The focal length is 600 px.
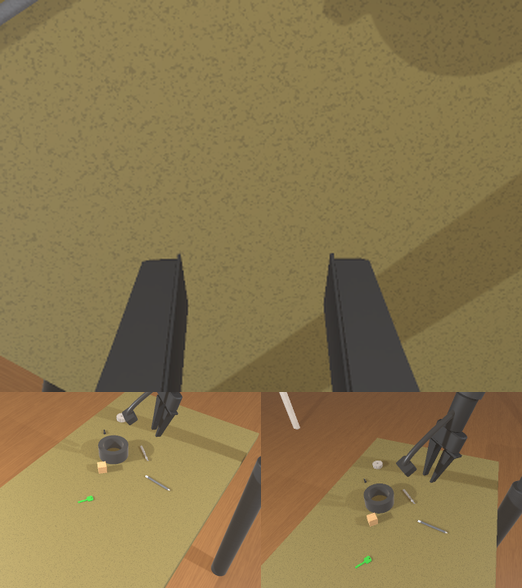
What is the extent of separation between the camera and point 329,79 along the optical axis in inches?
11.70

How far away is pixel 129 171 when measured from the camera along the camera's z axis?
312 mm

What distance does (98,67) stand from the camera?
0.896 ft

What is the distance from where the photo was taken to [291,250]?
367mm

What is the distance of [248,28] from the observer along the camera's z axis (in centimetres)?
27.3

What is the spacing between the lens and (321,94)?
30.2 cm

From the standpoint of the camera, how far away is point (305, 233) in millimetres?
360
